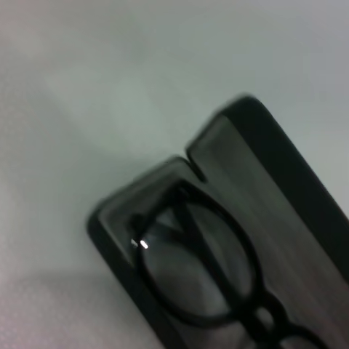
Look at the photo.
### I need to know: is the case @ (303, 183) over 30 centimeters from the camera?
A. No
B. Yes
A

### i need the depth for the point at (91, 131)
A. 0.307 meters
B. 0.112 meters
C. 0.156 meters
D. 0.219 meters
D

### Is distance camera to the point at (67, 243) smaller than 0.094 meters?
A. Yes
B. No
B

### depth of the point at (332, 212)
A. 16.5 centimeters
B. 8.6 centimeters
A

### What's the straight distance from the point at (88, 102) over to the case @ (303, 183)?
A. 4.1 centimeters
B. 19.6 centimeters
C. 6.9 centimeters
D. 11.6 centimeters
D

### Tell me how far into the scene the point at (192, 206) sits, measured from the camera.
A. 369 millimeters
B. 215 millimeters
B

